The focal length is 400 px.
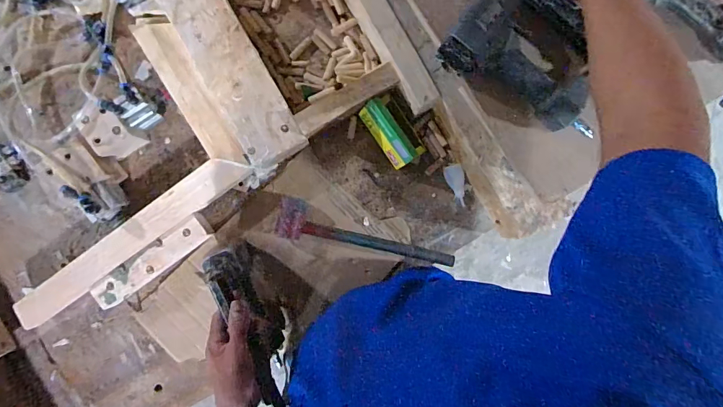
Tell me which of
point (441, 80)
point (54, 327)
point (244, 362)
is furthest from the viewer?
point (54, 327)

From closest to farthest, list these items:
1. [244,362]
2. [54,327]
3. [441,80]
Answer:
[244,362], [441,80], [54,327]

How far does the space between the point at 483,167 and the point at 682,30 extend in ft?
1.035

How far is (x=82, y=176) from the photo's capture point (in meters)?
0.630

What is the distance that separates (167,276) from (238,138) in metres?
0.274

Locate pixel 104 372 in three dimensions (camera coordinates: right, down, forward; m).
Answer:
(-0.448, 0.295, 0.704)

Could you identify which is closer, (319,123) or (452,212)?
(319,123)

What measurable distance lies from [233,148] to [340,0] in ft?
1.058

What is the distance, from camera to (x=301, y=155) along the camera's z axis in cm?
72.2

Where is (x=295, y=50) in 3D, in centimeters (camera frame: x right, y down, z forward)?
(-11.6, -27.0, 71.1)

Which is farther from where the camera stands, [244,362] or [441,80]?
[441,80]

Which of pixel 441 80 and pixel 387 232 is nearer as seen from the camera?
pixel 441 80

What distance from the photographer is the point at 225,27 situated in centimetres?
66.5

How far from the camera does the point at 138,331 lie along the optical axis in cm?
70.9

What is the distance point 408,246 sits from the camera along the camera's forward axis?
733 millimetres

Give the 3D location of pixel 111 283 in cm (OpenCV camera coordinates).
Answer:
(-40.9, 13.0, 66.1)

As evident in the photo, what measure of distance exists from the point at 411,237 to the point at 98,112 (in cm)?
55.6

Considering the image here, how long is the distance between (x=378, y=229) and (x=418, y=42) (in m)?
0.320

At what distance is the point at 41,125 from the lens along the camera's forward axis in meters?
0.689

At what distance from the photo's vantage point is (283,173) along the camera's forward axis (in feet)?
2.377

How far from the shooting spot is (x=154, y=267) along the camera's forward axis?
66.8 cm

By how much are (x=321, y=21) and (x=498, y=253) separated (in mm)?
1054

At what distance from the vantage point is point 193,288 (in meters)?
0.708
